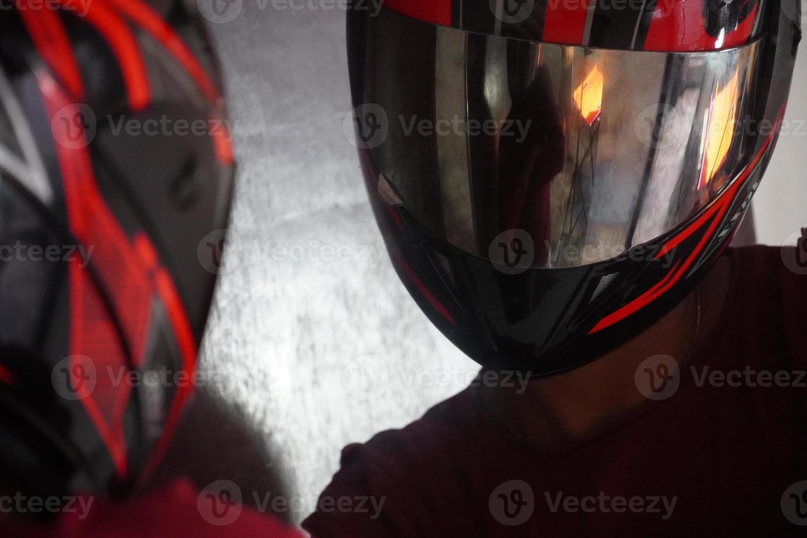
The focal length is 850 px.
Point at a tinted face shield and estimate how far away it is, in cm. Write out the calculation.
Position in the image: (549, 139)
Edge pixels: (356, 125), (753, 149)
Size in pixels = sqrt((753 - 356)^2 + (149 - 125)^2) = 398 px
Real size ≈ 22.5 cm
Depth = focal length * real size / size in pixels = 850 * 22.5 / 398 = 48.1 cm
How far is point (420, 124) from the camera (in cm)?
50.0
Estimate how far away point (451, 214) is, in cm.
50.4
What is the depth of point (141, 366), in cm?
59.6
